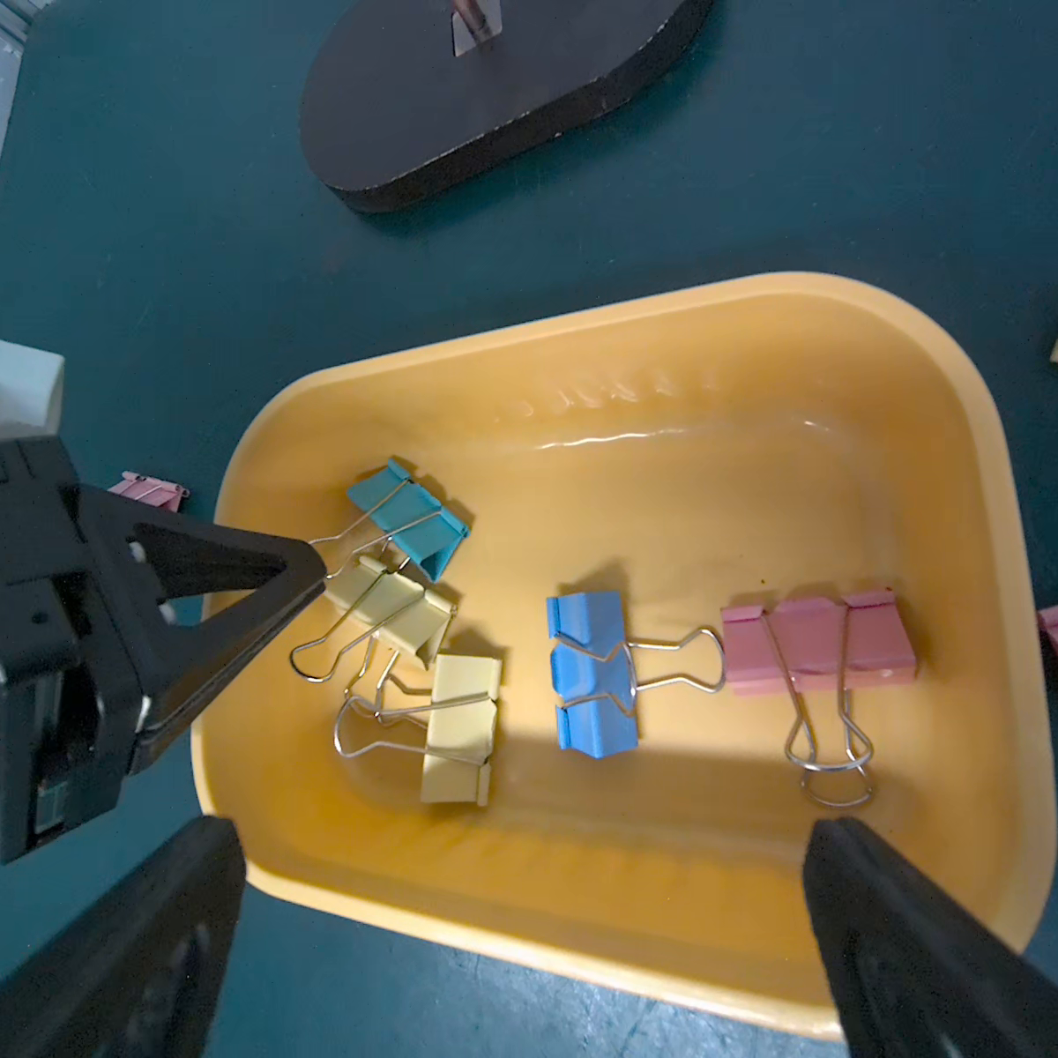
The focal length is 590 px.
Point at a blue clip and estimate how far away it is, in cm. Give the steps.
Location: (391, 497)
Endpoints: (371, 476), (451, 555)
Size in pixels = √((451 − 371)² + (555 − 476)²) = 112 px
True size ≈ 5.1 cm
Depth = focal length × true size / size in pixels = 590 × 5.1 / 112 = 26.9 cm
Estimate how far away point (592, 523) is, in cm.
23.8
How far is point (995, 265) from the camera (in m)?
0.199
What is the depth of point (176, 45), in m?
0.447
